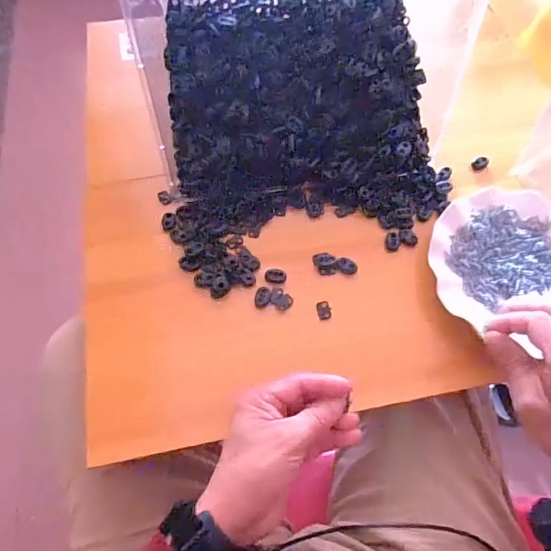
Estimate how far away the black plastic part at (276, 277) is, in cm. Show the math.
Endpoints: (264, 276), (286, 276)
Actual span ≈ 2.3 cm
Span in pixels = 286 - 264 = 22 px
Focal length ≈ 430 px
Depth = focal length * actual span / span in pixels = 430 * 2.3 / 22 = 45.0 cm
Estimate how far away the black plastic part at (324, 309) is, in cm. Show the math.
Endpoints: (323, 301), (323, 321)
Actual span ≈ 2.0 cm
Span in pixels = 321 - 301 = 20 px
Depth = focal length * actual span / span in pixels = 430 * 2.0 / 20 = 43.0 cm
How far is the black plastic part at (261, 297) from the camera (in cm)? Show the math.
Endpoints: (262, 286), (262, 309)
Actual span ≈ 2.2 cm
Span in pixels = 309 - 286 = 23 px
Depth = focal length * actual span / span in pixels = 430 * 2.2 / 23 = 41.1 cm
